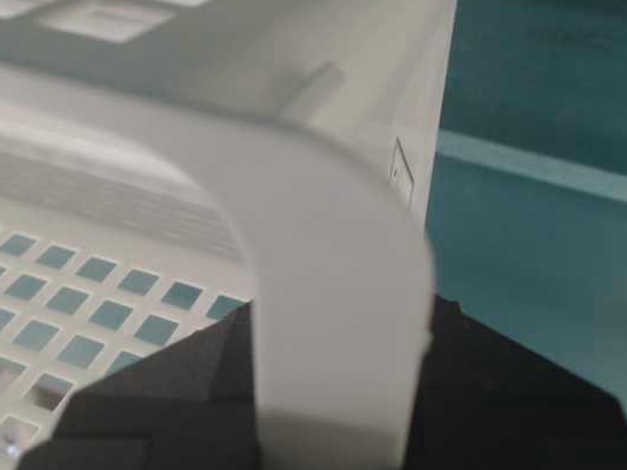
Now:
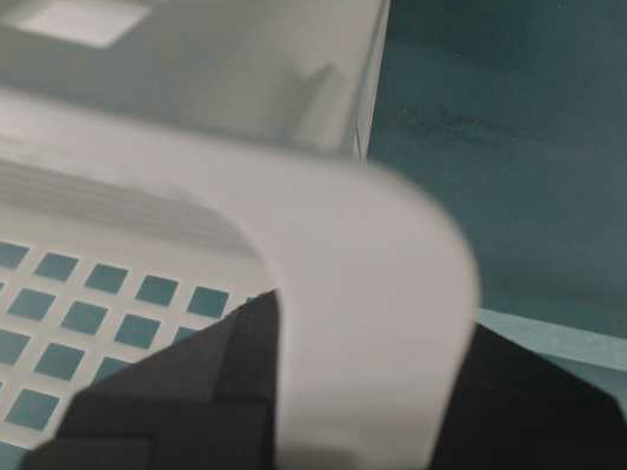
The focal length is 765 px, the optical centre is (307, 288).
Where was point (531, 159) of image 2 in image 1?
out of view
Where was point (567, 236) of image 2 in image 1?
out of view
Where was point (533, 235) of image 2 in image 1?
out of view
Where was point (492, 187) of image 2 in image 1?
out of view
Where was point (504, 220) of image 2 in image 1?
out of view
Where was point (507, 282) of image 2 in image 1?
out of view
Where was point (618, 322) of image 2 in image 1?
out of view
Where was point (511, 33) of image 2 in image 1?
out of view
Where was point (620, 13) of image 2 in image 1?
out of view
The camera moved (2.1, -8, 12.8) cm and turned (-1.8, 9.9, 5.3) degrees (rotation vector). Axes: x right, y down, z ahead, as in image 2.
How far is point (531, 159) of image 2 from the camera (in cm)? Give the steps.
In image 1: out of view, so can't triangulate
Estimated depth: about 20.1 cm
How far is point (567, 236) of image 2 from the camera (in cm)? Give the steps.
In image 1: out of view, so can't triangulate
Estimated depth: about 21.1 cm
